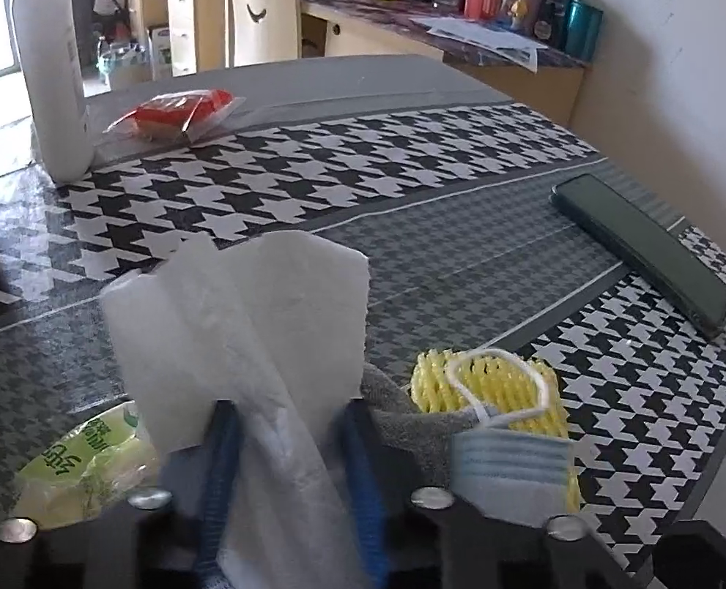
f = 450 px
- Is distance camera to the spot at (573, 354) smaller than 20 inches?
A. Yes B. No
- A
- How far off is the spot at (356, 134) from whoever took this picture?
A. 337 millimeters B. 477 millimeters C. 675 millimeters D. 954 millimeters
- A
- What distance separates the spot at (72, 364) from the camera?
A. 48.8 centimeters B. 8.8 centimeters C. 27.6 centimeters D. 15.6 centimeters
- D
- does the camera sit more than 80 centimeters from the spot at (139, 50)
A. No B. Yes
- B
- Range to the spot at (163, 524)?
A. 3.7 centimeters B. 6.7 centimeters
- B
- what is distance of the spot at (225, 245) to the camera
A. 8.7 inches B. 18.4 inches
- A
